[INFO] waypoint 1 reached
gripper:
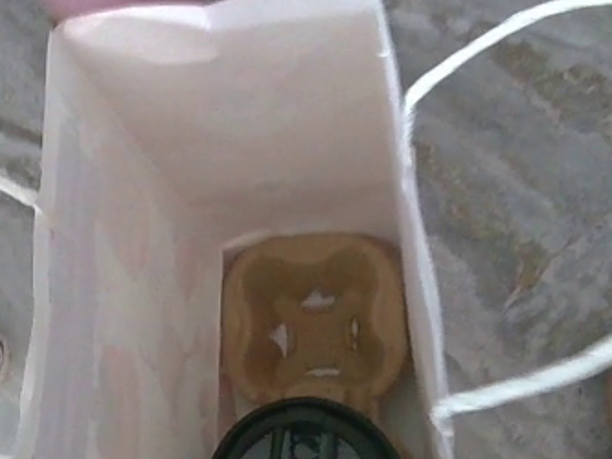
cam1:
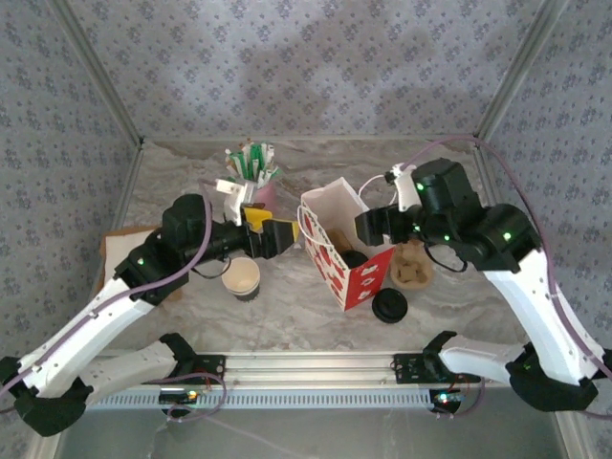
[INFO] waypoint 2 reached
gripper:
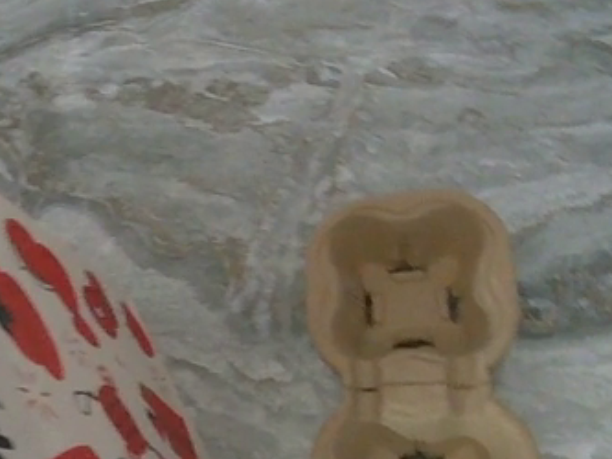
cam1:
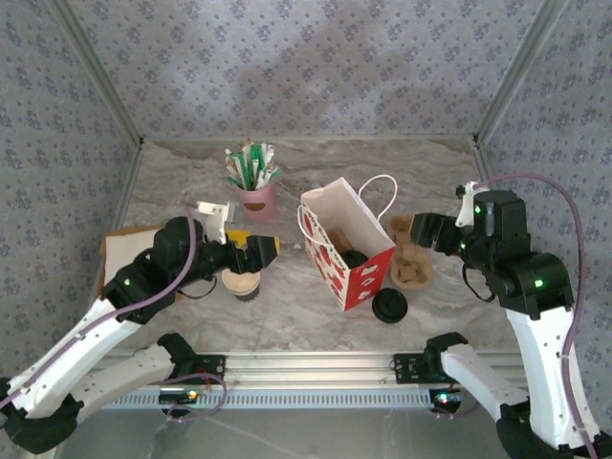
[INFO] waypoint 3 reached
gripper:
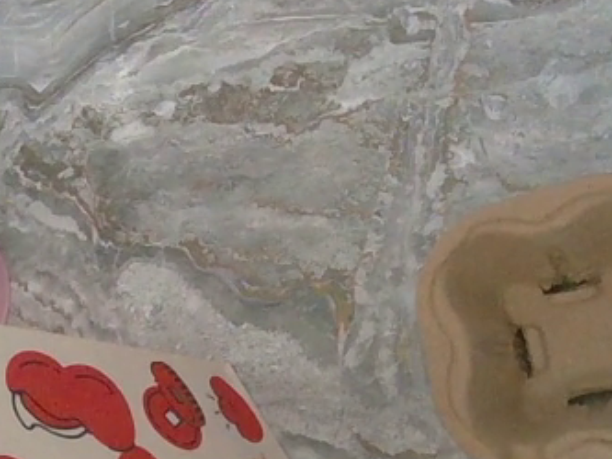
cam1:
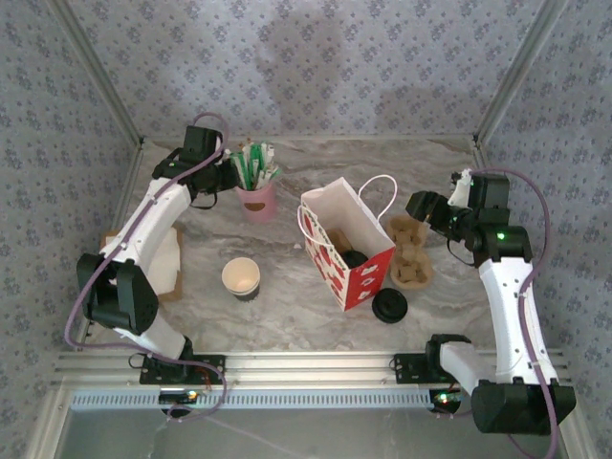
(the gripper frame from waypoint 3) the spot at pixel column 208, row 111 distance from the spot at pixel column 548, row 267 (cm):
23.7
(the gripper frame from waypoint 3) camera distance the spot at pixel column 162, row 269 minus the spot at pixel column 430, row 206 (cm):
7.2
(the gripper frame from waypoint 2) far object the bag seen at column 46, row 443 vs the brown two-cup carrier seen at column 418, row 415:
brown two-cup carrier
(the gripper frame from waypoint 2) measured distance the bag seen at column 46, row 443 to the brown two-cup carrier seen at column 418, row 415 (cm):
19.4
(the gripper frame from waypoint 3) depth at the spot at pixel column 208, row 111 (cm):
45.3
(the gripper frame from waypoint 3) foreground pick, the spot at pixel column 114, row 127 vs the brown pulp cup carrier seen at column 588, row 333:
brown pulp cup carrier seen at column 588, row 333
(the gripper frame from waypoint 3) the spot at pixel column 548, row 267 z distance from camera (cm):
30.0
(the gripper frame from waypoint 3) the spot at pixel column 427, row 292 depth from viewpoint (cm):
29.3
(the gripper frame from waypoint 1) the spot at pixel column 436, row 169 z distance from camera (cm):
49.2
